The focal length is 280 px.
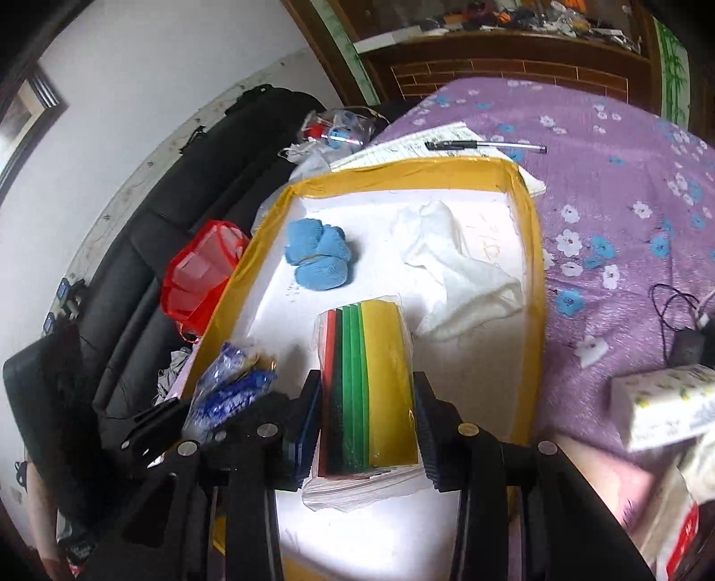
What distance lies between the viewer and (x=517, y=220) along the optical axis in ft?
0.566

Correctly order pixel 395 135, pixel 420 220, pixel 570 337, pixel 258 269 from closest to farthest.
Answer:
pixel 570 337 < pixel 420 220 < pixel 258 269 < pixel 395 135

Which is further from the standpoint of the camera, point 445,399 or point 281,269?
point 281,269

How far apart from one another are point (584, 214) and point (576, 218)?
0.012 metres

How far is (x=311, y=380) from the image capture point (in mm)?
110

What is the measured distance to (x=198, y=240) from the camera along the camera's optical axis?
0.561m

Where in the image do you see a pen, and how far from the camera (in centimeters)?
[487,145], 25.5 centimeters

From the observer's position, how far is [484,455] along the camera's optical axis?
0.214 ft

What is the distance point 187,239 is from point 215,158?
35.9 centimetres

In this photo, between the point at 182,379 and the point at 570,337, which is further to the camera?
the point at 182,379

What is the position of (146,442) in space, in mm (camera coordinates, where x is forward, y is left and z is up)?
(116, 137, -85)

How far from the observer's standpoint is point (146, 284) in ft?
2.545

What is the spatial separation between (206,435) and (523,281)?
0.214 meters

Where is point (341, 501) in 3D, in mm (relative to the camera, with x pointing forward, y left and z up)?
(124, 12, -108)

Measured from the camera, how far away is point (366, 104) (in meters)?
1.317

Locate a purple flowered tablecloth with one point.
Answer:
[626, 178]

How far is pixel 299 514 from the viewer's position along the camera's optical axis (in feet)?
0.462

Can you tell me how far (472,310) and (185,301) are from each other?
610 millimetres

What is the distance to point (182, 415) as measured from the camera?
14.8 centimetres

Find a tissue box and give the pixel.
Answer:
(666, 406)
